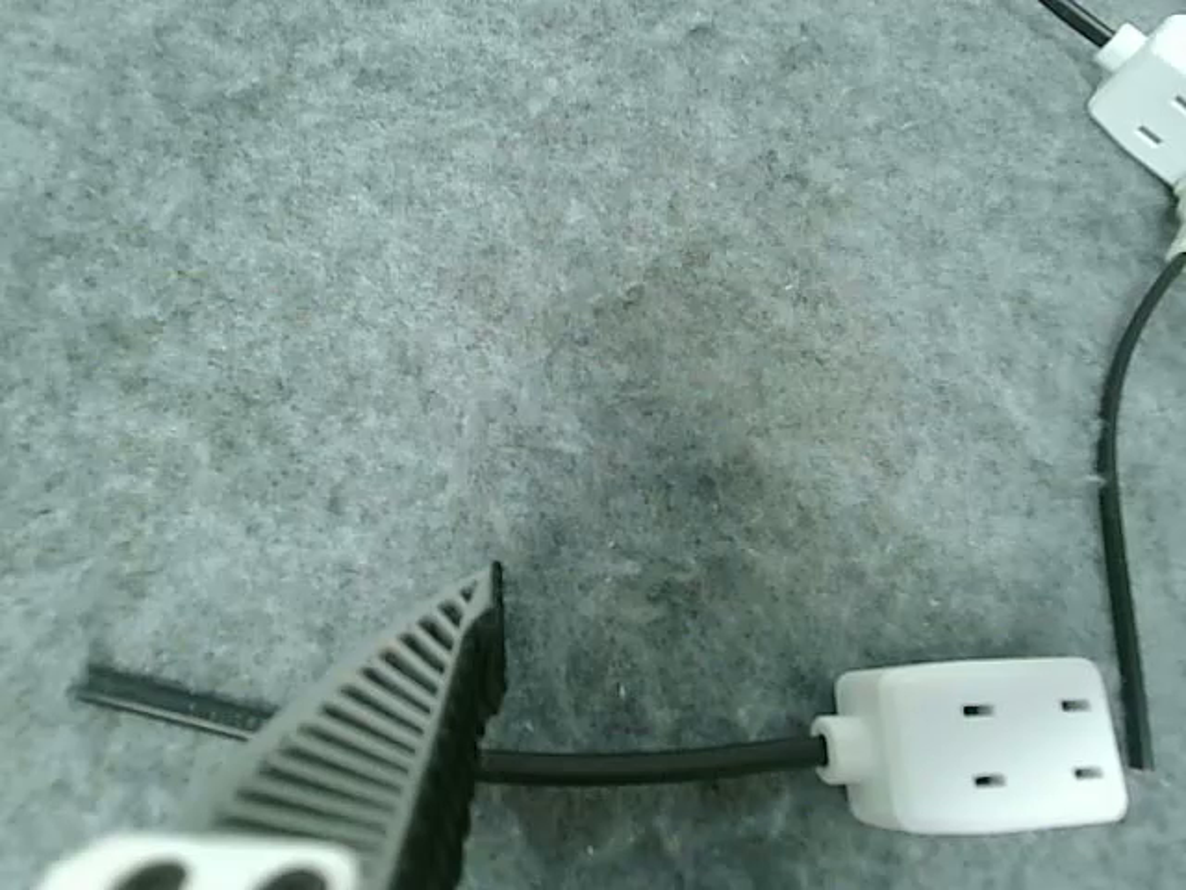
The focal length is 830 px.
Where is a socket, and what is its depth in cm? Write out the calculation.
Location: (979, 744)
Endpoints: (829, 760), (1114, 735)
Apparent size = √((1114 − 829)² + (760 − 735)²) = 286 px
Actual size ≈ 5.6 cm
Depth = focal length × actual size / apparent size = 830 × 5.6 / 286 = 16.3 cm
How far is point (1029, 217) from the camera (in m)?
0.222
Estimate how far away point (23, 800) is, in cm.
12.9
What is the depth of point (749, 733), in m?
0.160
